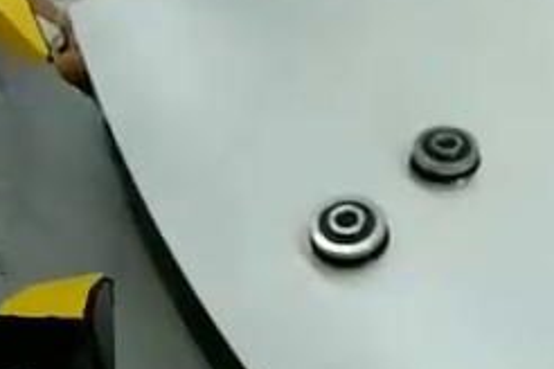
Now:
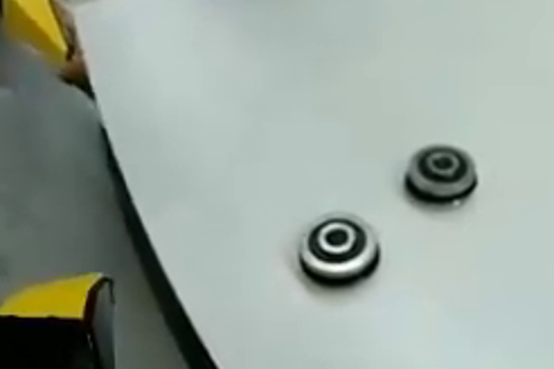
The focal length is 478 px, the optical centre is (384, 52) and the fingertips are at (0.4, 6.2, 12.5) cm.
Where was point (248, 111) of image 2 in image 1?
[249, 99]
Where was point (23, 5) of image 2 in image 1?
[3, 9]
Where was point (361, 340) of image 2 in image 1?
[371, 326]
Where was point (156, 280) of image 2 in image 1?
[165, 268]
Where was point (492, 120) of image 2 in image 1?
[491, 102]
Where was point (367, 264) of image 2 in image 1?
[376, 245]
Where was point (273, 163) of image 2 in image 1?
[277, 149]
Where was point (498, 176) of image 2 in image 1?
[499, 158]
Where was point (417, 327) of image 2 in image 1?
[428, 306]
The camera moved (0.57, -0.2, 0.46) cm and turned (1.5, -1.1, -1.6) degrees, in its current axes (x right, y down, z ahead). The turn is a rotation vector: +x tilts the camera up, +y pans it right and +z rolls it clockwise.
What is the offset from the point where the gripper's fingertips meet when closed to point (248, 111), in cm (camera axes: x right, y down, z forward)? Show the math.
Same point in image 1: (249, 99)
Lens distortion: small
With the camera's turn undone = (249, 99) rotated by (-1.5, 1.1, 1.6) degrees = (257, 108)
Shift in x = 257 - 248 = 9 px, too small to triangulate
Estimated depth ≈ 35.4 cm
Right of the camera ≈ -10.4 cm
Down from the camera ≈ 4.5 cm
Offset = (right, down, depth) - fingertips = (-10.4, 4.5, 35.4) - (0.4, 6.2, 12.5) = (-10.8, -1.7, 22.9) cm
Between the fingers? no
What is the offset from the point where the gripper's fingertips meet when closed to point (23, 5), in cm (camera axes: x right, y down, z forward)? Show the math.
Same point in image 1: (3, 9)
Lens distortion: too large to triangulate
Estimated depth ≈ 19.7 cm
Right of the camera ≈ -18.8 cm
Down from the camera ≈ -2.5 cm
Offset = (right, down, depth) - fingertips = (-18.8, -2.5, 19.7) - (0.4, 6.2, 12.5) = (-19.2, -8.7, 7.2) cm
Between the fingers? no
